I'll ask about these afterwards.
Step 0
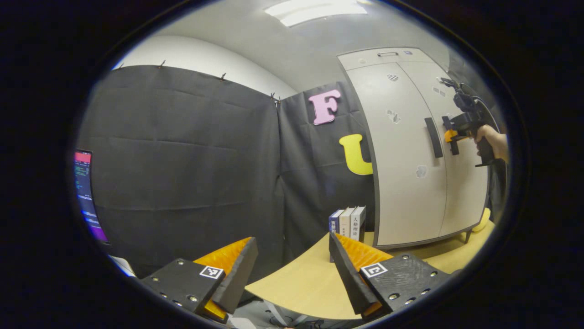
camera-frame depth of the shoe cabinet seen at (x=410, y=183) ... 36.1 centimeters.
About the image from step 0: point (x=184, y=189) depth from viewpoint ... 59.8 centimeters.
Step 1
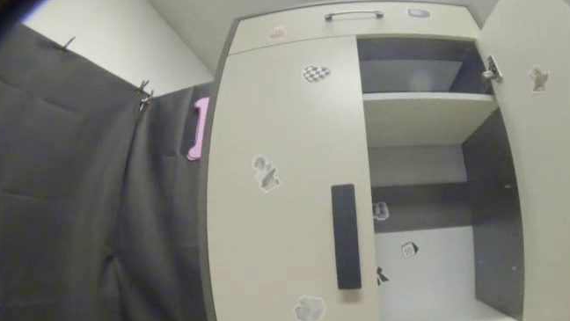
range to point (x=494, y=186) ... 42.1 centimeters.
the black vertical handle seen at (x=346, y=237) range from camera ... 33.8 centimeters.
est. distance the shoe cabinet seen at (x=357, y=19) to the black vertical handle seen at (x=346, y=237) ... 50.2 centimeters.
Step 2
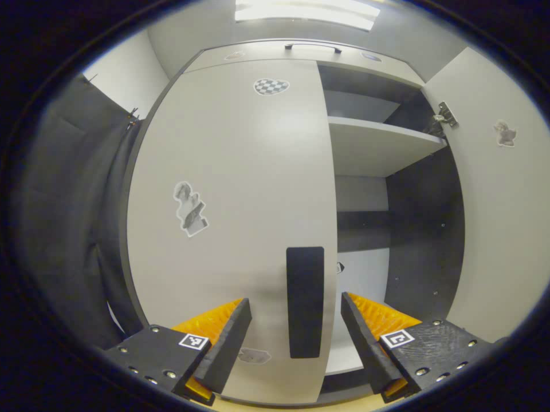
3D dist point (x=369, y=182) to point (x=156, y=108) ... 52.7 centimeters.
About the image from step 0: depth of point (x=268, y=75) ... 194.8 centimeters.
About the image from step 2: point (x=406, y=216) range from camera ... 35.4 centimeters.
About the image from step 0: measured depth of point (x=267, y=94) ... 144.3 centimeters.
